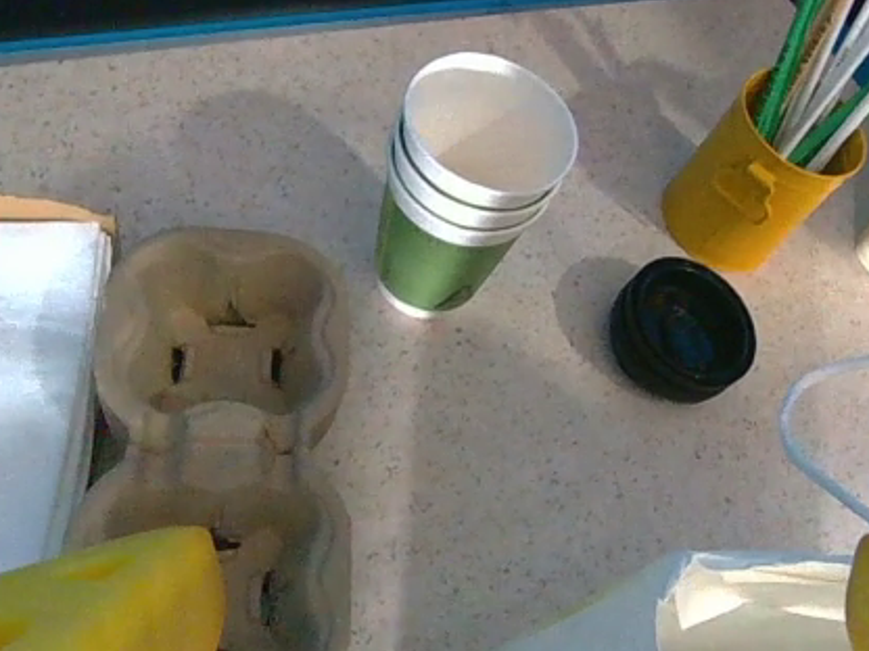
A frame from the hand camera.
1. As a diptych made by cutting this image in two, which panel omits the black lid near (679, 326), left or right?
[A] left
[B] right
A
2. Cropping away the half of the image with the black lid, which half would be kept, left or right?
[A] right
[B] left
B
